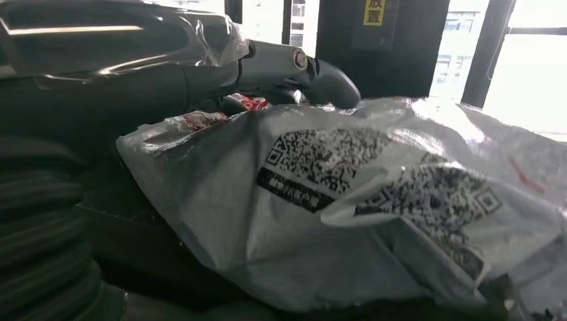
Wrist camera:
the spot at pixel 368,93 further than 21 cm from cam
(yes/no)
Yes
